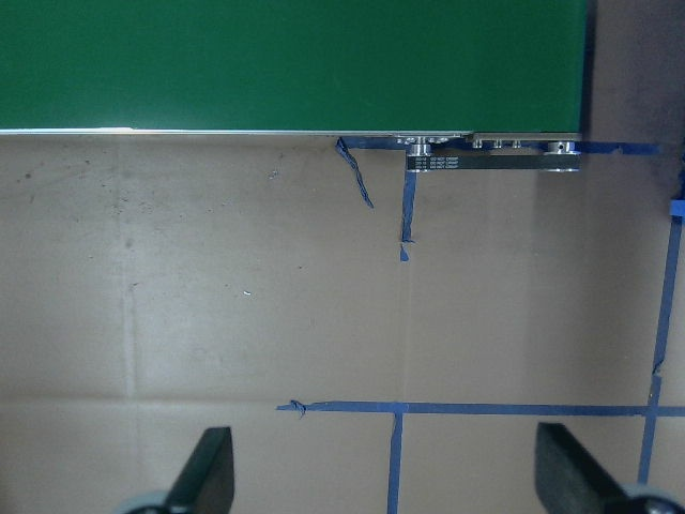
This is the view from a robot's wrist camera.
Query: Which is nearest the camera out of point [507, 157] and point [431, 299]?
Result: point [507, 157]
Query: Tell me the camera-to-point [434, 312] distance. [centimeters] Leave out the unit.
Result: 45.0
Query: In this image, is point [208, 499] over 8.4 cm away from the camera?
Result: Yep
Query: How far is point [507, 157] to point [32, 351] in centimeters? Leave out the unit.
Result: 44.2
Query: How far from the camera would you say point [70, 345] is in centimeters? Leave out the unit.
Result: 45.1
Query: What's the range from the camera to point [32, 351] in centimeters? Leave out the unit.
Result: 45.2
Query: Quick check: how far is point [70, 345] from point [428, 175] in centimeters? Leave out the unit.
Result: 35.6
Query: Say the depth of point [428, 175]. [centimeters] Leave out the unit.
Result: 43.0
